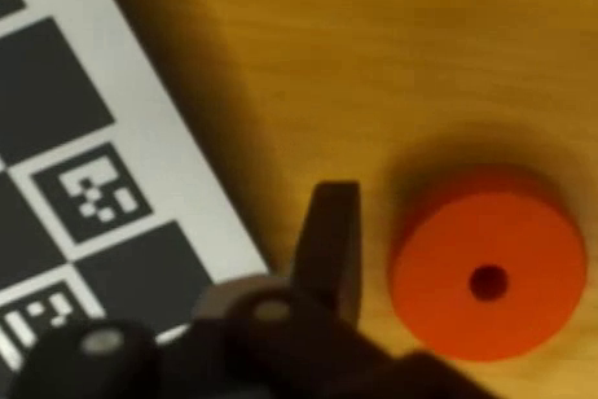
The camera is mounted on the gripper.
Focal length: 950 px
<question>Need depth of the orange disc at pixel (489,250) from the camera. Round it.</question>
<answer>0.17 metres</answer>
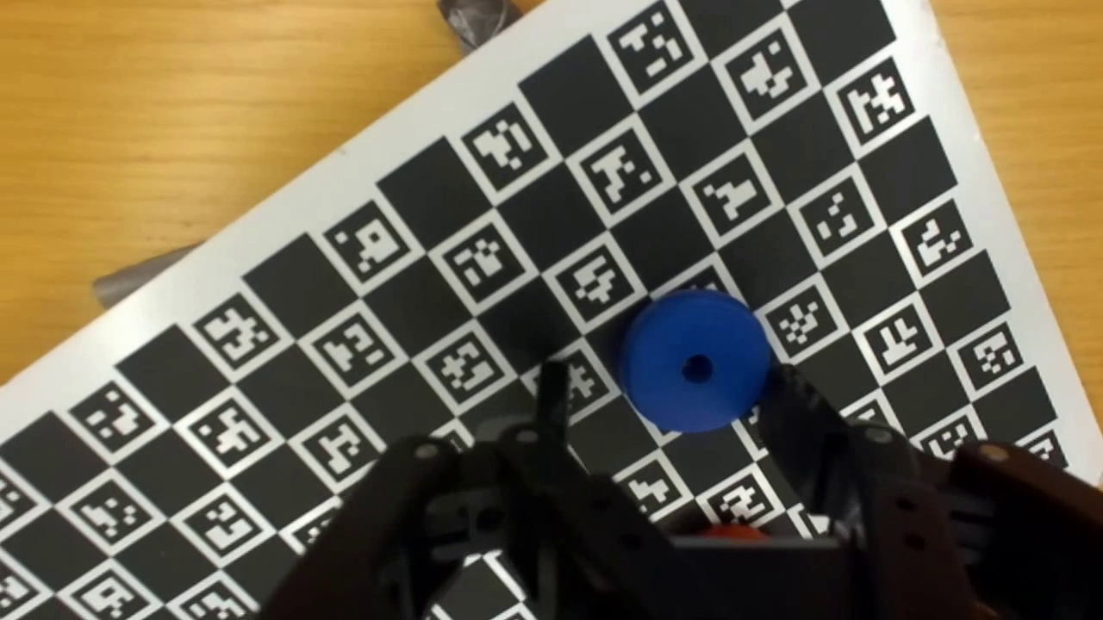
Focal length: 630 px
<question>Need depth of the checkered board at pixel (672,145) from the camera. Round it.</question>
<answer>0.15 metres</answer>
